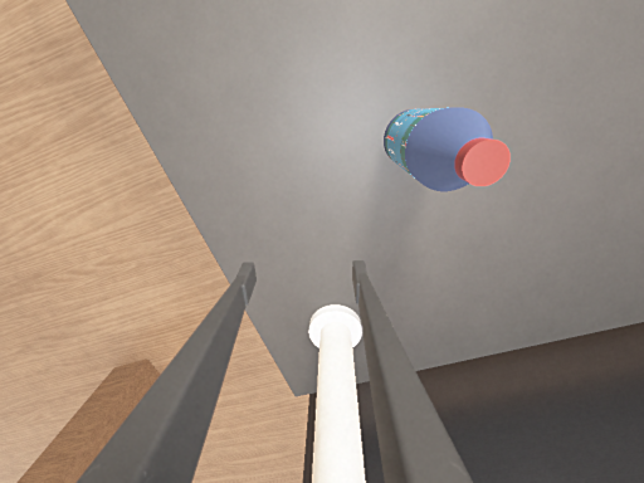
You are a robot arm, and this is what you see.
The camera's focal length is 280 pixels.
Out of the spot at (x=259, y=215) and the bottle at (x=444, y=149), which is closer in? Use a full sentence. Depth-wise, of the spot at (x=259, y=215) and the bottle at (x=444, y=149), the nearer is the bottle at (x=444, y=149).
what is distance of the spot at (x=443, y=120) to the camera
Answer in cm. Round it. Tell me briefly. The spot at (x=443, y=120) is at a depth of 22 cm.
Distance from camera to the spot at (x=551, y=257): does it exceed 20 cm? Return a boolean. True
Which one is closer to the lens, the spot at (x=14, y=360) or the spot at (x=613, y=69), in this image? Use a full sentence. Looking at the spot at (x=14, y=360) and the spot at (x=613, y=69), what sits nearer the lens is the spot at (x=613, y=69).
